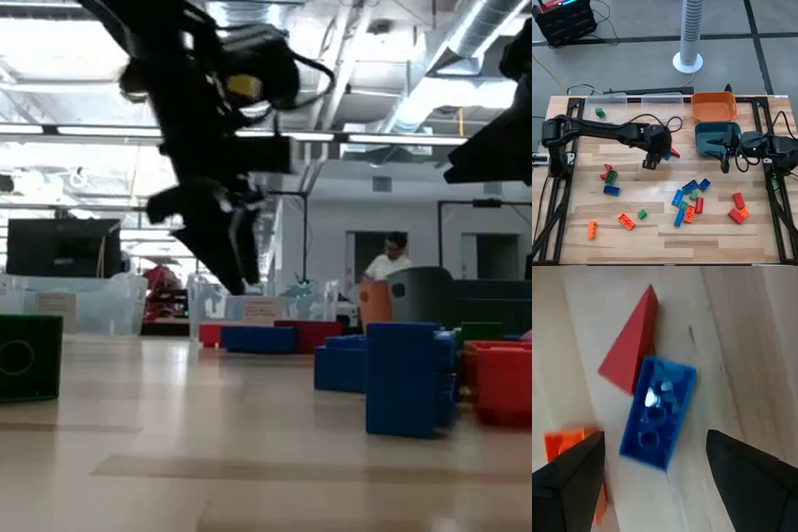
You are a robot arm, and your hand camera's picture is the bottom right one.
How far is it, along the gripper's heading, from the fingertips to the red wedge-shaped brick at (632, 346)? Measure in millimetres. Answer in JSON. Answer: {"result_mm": 45}
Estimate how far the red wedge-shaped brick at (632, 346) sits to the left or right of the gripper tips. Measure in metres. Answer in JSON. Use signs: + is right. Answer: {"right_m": -0.010}
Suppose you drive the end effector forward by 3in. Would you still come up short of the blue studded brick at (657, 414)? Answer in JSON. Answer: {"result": false}
